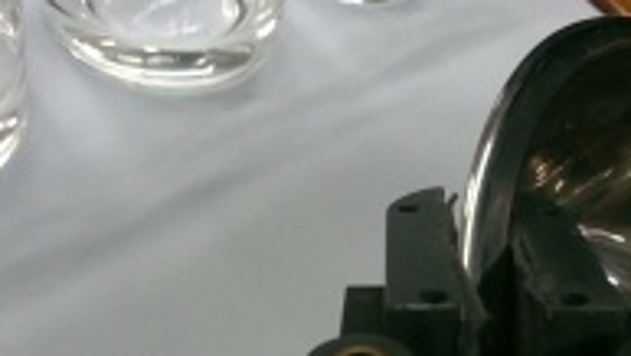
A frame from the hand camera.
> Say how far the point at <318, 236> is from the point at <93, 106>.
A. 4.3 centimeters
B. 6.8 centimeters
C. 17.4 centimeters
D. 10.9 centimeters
B. 6.8 centimeters
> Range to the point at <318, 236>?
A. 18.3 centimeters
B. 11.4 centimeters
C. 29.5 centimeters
A. 18.3 centimeters
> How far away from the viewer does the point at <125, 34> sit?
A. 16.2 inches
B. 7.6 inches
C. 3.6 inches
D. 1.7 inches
B. 7.6 inches
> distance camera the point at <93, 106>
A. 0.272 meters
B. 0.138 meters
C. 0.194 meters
C. 0.194 meters
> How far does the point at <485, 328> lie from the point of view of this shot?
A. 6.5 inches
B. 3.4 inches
B. 3.4 inches
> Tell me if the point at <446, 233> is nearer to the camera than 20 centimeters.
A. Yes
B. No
A. Yes
